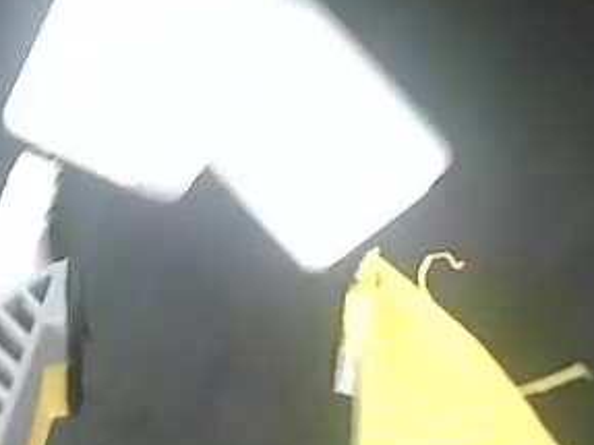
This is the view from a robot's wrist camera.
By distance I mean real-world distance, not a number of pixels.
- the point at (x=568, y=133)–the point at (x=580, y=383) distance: 52 mm.
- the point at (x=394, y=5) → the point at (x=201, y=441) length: 102 mm.
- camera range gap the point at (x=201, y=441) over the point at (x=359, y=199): 36 mm.
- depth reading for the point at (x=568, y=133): 192 mm.
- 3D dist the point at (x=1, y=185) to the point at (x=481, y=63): 102 mm.
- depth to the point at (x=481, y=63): 189 mm.
